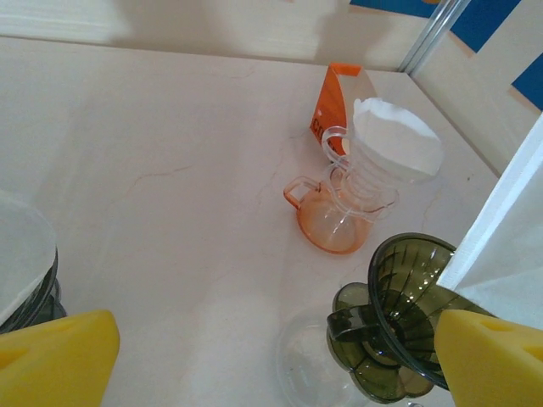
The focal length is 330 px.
Question: If the white paper coffee filter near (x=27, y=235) and the handle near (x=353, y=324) got mixed up and traded places, where would the handle sit relative to the white paper coffee filter afterward, right or left?
Answer: Left

Question: When laying out callouts, which side of the white paper coffee filter, right or left, is farther from the gripper?
Answer: Left

Question: If the camera swivels sideways, in which direction, left or right, does the handle get centred before it is lost?
Answer: Right

Question: If this photo were flipped upside down, would the white paper coffee filter appear below the handle?
Answer: Yes

